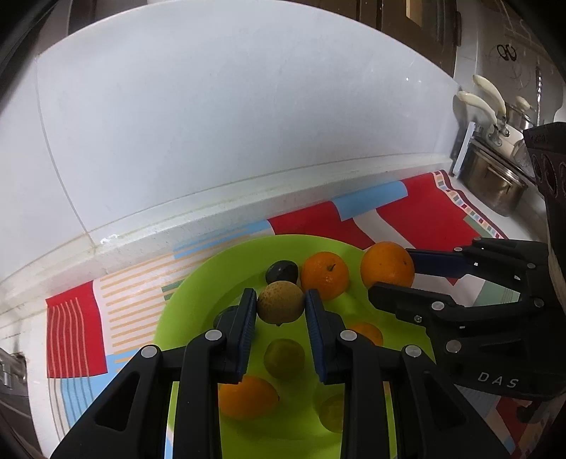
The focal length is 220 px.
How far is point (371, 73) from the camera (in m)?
0.182
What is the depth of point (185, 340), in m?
0.137
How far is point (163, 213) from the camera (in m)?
0.187
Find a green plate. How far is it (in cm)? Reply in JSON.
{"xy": [213, 276], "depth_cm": 17.7}
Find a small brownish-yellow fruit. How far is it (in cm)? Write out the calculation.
Location: (282, 300)
Edge pixels: (280, 280), (280, 324)
Size in the image = 324 - 280 = 44 px
Actual size ~ 2.4 cm
Depth = focal length * actual size / size in the image = 220 * 2.4 / 44 = 12.0 cm
